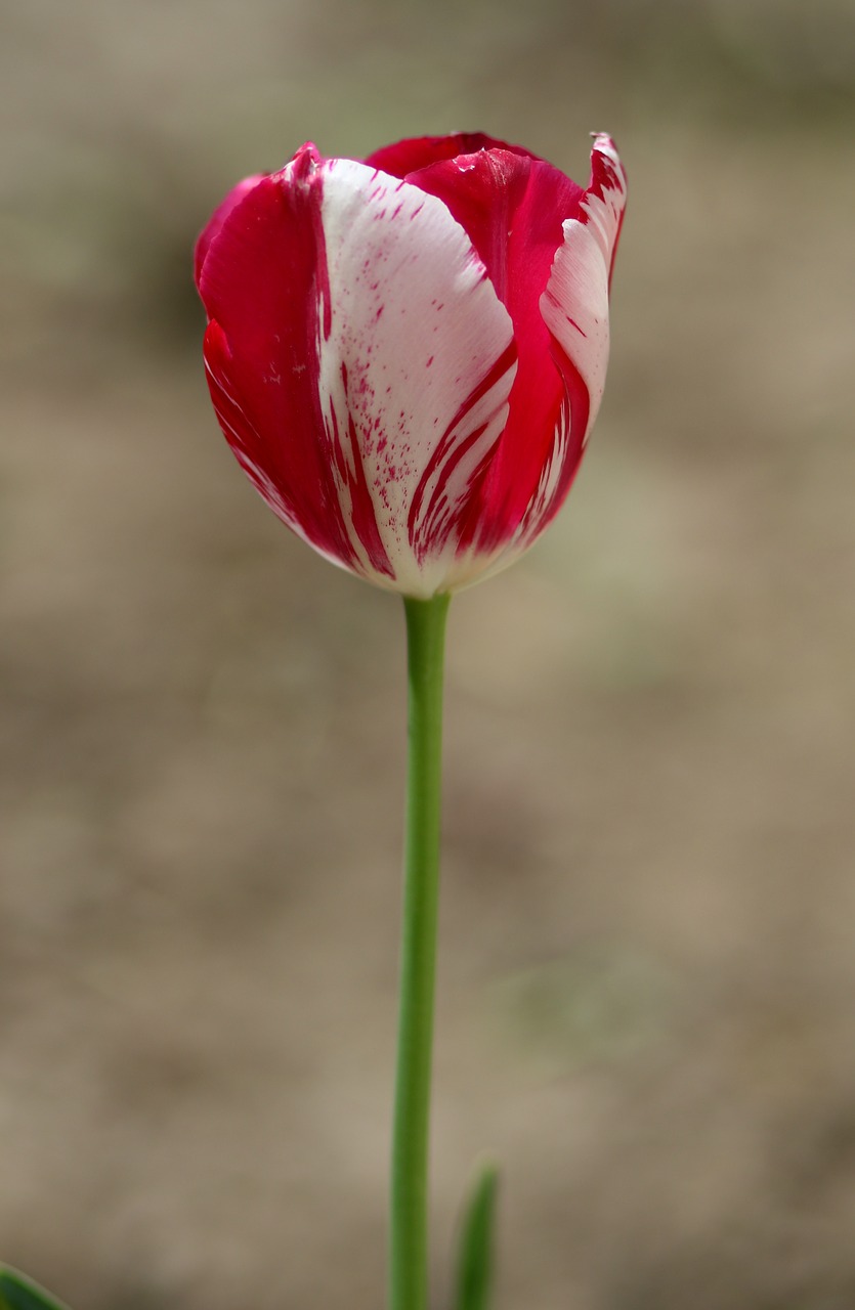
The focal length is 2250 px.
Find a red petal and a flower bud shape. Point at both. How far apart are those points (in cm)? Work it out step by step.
Red petal: pixel (274, 352), depth ≈ 30.0 cm
Flower bud shape: pixel (412, 346), depth ≈ 29.2 cm
Gap in the image plane ≈ 1.8 cm
Depth gap = 30.0 - 29.2 = 0.8 cm
Straight-line distance = √(gap in the image plane² + depth gap²) = √(1.8² + 0.8²) = 2.0 cm
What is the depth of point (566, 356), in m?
0.30
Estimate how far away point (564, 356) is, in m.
0.30
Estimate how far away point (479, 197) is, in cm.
29.6
